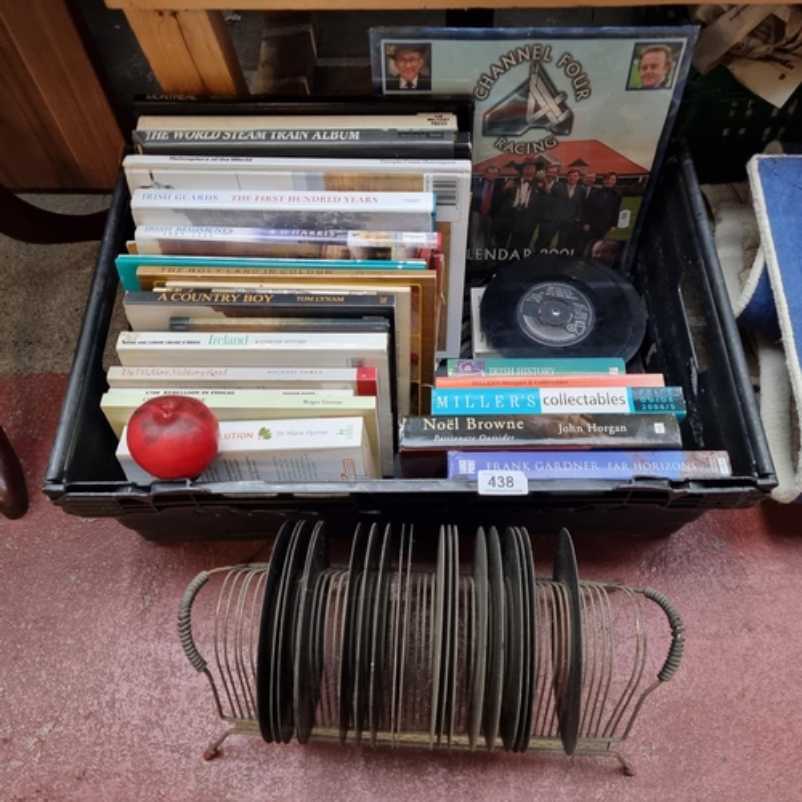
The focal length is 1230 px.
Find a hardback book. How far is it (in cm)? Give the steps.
Position in the image: (339, 180)
Opposite edges: (127, 157), (467, 234)
Span in pixels = √((467 − 127)² + (234 − 157)²) = 349 px
Actual span ≈ 30.7 cm
Depth = focal length × actual span / span in pixels = 1230 × 30.7 / 349 = 108.2 cm
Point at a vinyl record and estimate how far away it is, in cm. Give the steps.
Position in the image: (562, 310)
Opposite edges: (482, 303), (645, 316)
Span in pixels = √((645 − 482)² + (316 − 303)²) = 164 px
Actual span ≈ 16.2 cm
Depth = focal length × actual span / span in pixels = 1230 × 16.2 / 164 = 121.5 cm
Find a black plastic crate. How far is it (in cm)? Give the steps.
Position in the image: (429, 506)
Opposite edges: (50, 473), (749, 384)
Span in pixels = √((749 − 50)² + (473 − 384)²) = 705 px
Actual span ≈ 63.5 cm
Depth = focal length × actual span / span in pixels = 1230 × 63.5 / 705 = 110.8 cm
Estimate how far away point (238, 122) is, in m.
1.10
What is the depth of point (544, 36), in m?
1.06
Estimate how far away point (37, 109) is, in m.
1.31
